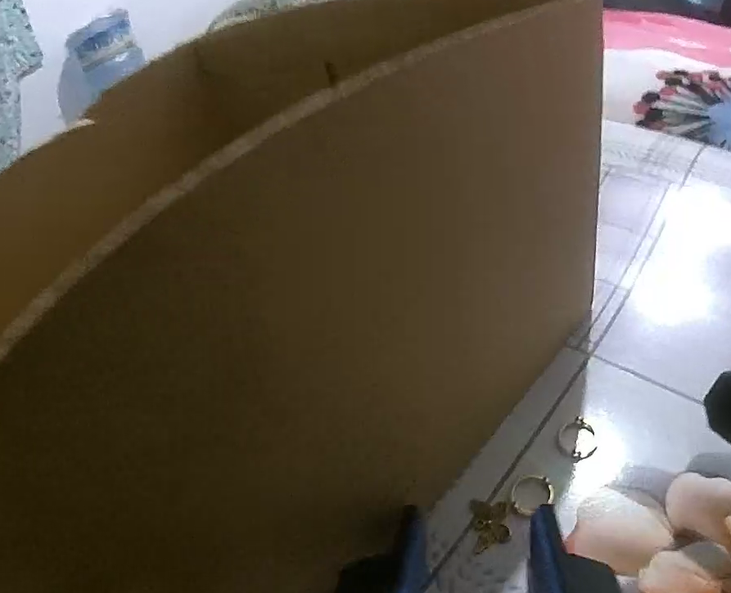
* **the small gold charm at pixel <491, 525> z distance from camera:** 0.124 m.
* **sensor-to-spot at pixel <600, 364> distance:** 0.153 m.
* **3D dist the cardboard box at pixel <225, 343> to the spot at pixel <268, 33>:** 0.191 m.
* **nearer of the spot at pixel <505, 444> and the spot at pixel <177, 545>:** The spot at pixel <177, 545>.
